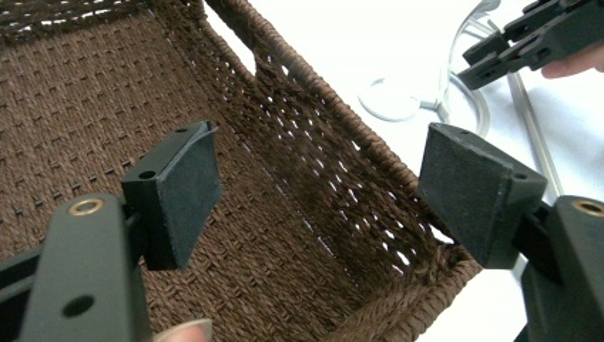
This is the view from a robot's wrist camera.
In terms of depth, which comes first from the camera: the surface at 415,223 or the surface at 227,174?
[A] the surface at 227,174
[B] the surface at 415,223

[B] the surface at 415,223

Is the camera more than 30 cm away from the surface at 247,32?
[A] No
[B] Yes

[A] No

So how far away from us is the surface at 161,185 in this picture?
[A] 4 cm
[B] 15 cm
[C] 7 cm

[C] 7 cm

